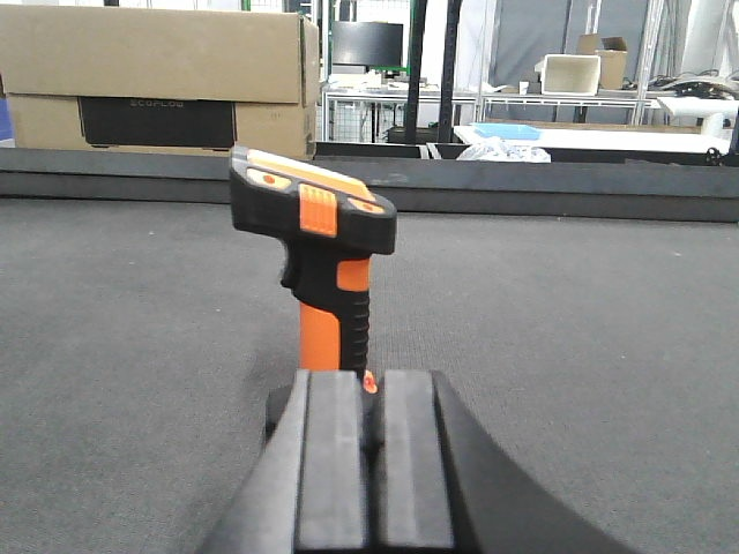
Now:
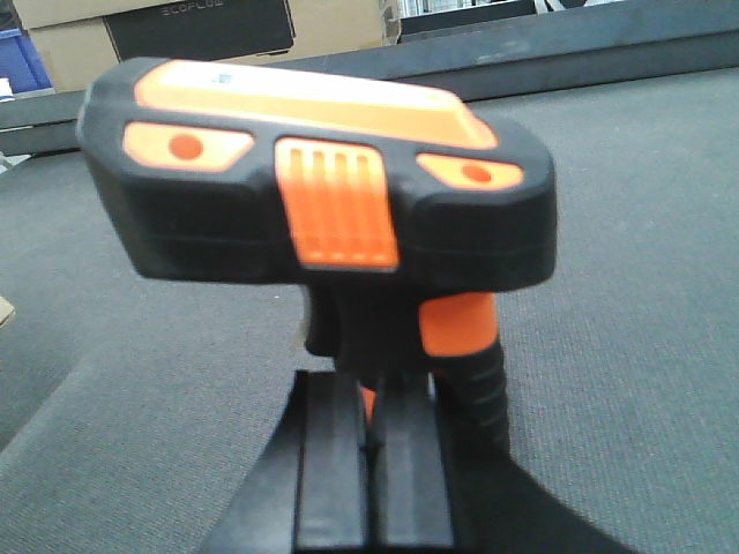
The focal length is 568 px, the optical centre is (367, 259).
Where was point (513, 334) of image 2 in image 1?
[376, 340]
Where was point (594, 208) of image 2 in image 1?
[434, 282]
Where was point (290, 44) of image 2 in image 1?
[231, 145]
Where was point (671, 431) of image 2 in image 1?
[453, 384]
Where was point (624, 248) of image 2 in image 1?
[448, 304]
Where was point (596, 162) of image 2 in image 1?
[441, 257]
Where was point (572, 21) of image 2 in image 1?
[438, 167]
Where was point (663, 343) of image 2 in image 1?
[458, 349]
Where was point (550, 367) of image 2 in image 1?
[394, 355]
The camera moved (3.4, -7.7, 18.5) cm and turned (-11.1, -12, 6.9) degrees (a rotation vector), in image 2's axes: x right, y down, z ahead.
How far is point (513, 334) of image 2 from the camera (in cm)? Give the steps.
Match in image 1: (376, 340)
Lens distortion: small
Without the rotation = (376, 340) rotated by (11.1, 12, -6.9) degrees = (500, 221)
Parallax in y = 221 - 334 = -113 px
Pixels from centre = 221 - 259 = -38 px
Depth = (focal length × move down - pixels from centre × move ahead) / parallax = (568 × (-7.7) - (-38) × 18.5) / (-113) = (-4373.6 - (-703)) / (-113) = -3670.6 / (-113) = 32.5 cm
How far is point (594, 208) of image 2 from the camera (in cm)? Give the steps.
Match in image 1: (434, 282)
Lens distortion: small
Without the rotation = (434, 282) rotated by (11.1, 12, -6.9) degrees = (557, 153)
Parallax in y = 153 - 208 = -55 px
Pixels from centre = 153 - 259 = -106 px
Depth = (focal length × move down - pixels from centre × move ahead) / parallax = (568 × (-7.7) - (-106) × 18.5) / (-55) = (-4373.6 - (-1961)) / (-55) = -2412.6 / (-55) = 43.9 cm
